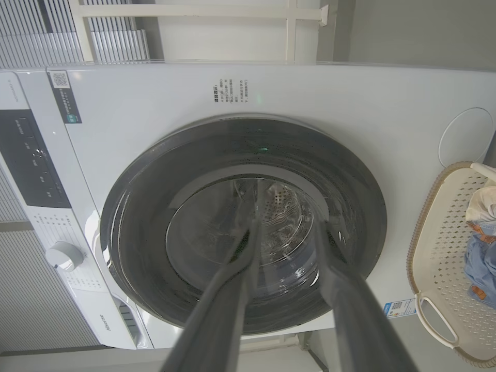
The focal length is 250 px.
Query: Width across the knob, please. In inches, please. Leave out the unit.
Result: 1.9
Query: Checking: how far is the washing machine at pixel (117,179) from the basket at pixel (486,342)? In inches, please. Leave out the unit.
Result: 23.3
Query: depth from camera for the washing machine
In inches, please. Leave out the unit.
Result: 12.9
